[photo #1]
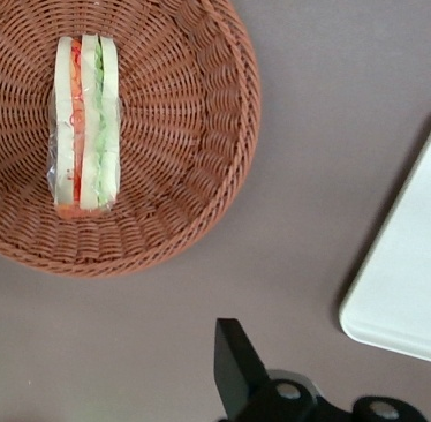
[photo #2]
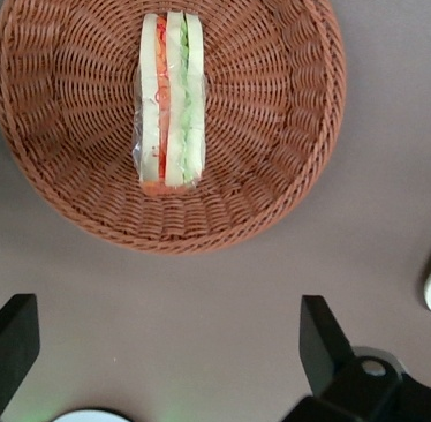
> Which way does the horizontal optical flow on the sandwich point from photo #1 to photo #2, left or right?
Right
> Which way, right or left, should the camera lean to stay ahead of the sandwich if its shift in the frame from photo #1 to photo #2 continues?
Right
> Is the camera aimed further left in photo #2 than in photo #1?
Yes
